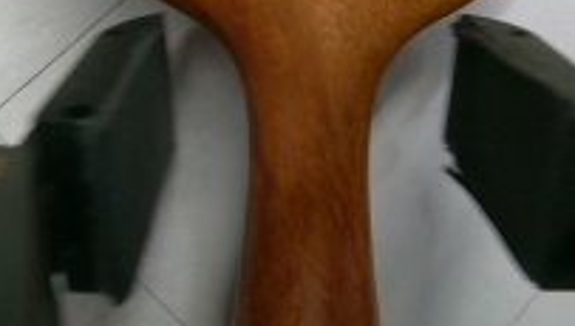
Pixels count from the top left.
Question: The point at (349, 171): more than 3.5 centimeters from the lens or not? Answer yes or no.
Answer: Yes

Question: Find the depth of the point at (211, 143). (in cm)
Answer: Estimated at 11.1 centimeters.

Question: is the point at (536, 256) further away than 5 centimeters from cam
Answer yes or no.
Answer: Yes

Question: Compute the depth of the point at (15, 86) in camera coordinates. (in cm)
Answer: That's 10.5 centimeters.

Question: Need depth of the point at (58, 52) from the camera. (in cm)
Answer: It's 10.7 centimeters away.

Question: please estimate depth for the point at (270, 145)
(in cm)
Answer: It's about 8.0 centimeters away.

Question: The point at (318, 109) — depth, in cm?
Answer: Roughly 7.9 centimeters.

